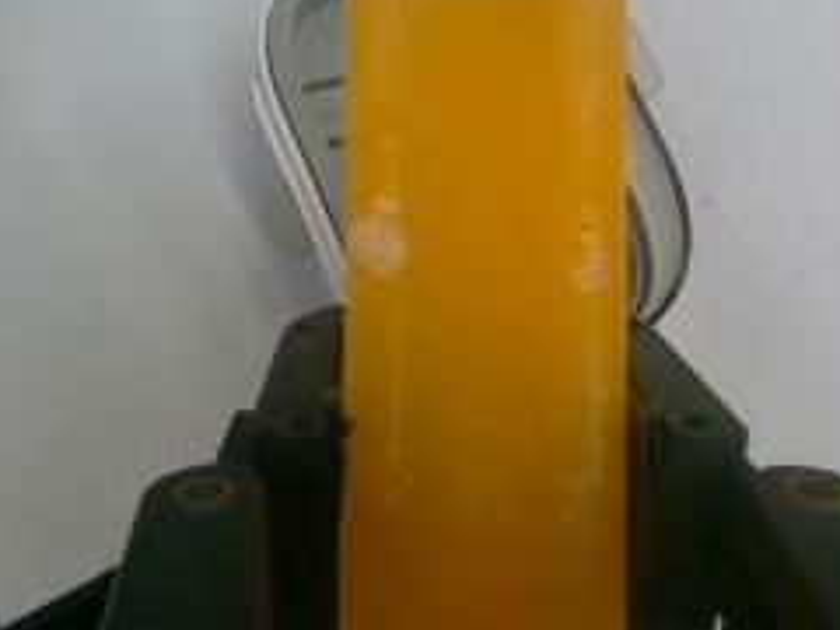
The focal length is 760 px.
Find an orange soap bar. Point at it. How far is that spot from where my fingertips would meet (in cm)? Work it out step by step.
Where the fingertips would meet: pixel (457, 369), depth ≈ 11.2 cm
Orange soap bar: pixel (484, 351), depth ≈ 8.1 cm
Forward = object depth - fingertip depth = 8.1 - 11.2 = -3.1 cm
Right of the fingertips ≈ 0.0 cm
Down from the fingertips ≈ -0.4 cm
Total distance = sqrt(forward^2 + right^2 + down^2) = sqrt((-3.1)^2 + 0.0^2 + (-0.4)^2) = 3.1 cm
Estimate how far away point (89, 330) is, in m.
0.224
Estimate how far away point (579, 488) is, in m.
0.080
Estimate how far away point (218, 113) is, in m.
0.237
